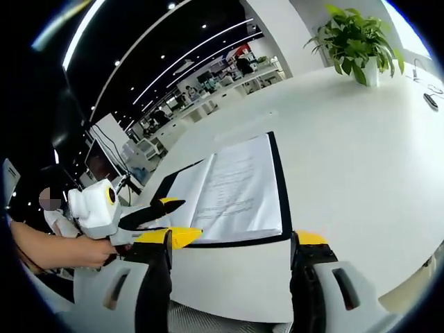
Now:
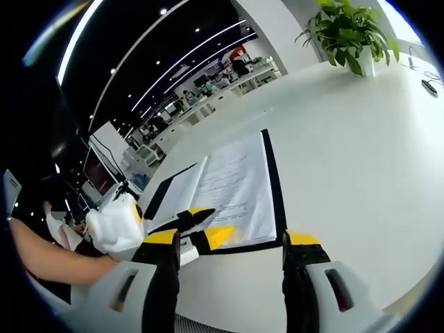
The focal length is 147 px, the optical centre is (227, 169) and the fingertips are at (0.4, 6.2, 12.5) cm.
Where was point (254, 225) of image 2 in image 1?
[260, 219]
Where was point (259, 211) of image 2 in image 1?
[265, 207]
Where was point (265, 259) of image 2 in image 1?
[270, 252]
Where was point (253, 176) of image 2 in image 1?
[260, 176]
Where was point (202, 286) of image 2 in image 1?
[208, 278]
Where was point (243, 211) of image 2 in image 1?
[250, 206]
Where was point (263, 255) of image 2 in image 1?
[268, 248]
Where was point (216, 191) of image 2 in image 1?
[223, 187]
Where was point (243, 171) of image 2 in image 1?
[251, 171]
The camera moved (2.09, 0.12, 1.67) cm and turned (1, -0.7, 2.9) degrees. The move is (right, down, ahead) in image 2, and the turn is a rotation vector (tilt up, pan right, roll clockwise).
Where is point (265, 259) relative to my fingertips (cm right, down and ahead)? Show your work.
In image 1: (270, 252)
Lens distortion: too large to triangulate
Depth ≈ 15.3 cm
Right of the camera ≈ 4.6 cm
Down from the camera ≈ 11.2 cm
Offset = (right, down, depth) − fingertips = (4.6, 11.2, 15.3) − (0.4, 6.2, 12.5) = (4.2, 5.0, 2.8) cm
If I closed now, would that point be between the fingertips? no
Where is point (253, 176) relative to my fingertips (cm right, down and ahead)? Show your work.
In image 1: (260, 176)
Lens distortion: small
With the camera's turn undone = (260, 176) rotated by (-1, 0.7, -2.9) degrees = (262, 177)
Shift in x = 262 − 253 = 9 px, too small to triangulate
Depth ≈ 26.8 cm
Right of the camera = (x − centre x) × depth / focal length = (253 − 227) × 26.8 / 147 = 4.7 cm
Down from the camera = (y − centre y) × depth / focal length = (176 − 169) × 26.8 / 147 = 1.3 cm
Offset = (right, down, depth) − fingertips = (4.7, 1.3, 26.8) − (0.4, 6.2, 12.5) = (4.3, -4.9, 14.3) cm
If I closed now, would that point be between the fingertips? no
